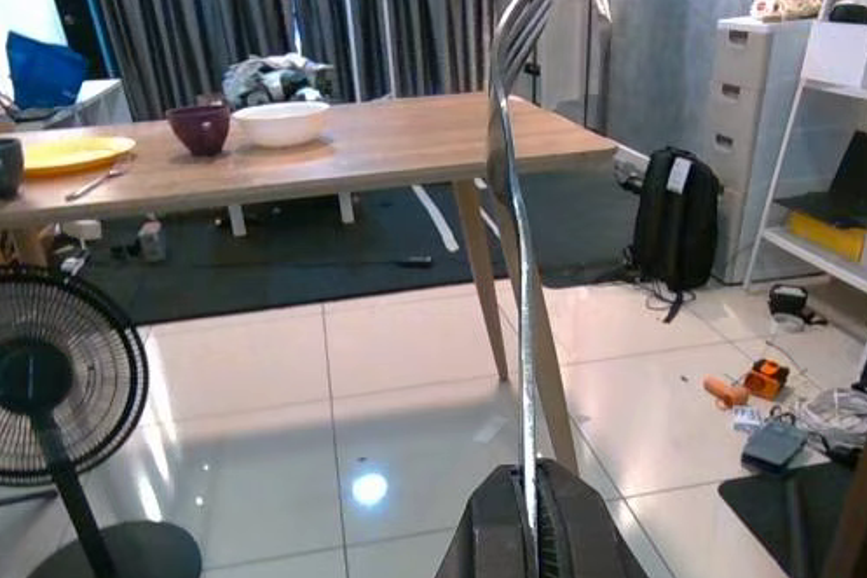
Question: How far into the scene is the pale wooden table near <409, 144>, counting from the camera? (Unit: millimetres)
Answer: The pale wooden table near <409, 144> sits about 992 mm away.

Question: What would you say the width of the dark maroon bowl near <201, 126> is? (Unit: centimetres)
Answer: Maybe 7.4 cm.

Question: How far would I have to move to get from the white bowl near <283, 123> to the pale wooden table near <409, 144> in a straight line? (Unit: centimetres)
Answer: I'd say 18.3 cm.

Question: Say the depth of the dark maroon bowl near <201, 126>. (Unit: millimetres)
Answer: It's about 989 mm away.

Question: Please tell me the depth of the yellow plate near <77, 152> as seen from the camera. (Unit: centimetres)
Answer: Depth: 101.7 cm.

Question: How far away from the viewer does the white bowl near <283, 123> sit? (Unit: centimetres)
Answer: Roughly 100.2 cm from the viewpoint.

